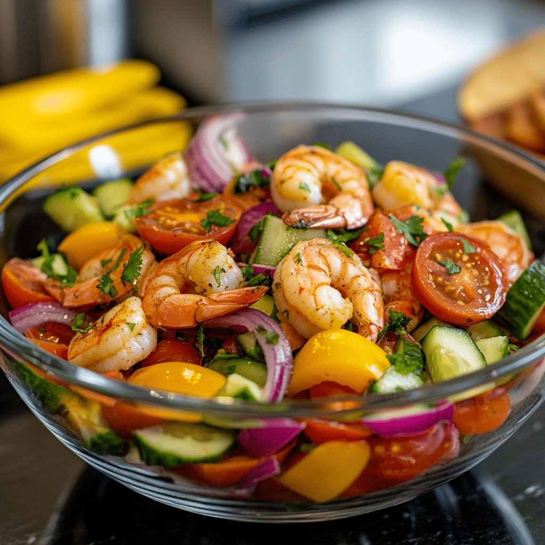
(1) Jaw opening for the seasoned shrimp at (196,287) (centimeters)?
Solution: 3.1 cm
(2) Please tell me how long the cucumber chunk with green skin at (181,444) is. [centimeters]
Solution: 3.4 cm
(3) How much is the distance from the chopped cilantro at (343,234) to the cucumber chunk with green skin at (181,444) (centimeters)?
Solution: 13.7 cm
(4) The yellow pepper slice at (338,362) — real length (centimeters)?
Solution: 3.5 cm
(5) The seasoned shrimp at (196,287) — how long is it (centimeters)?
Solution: 5.0 cm
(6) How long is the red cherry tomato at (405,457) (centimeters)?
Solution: 4.8 cm
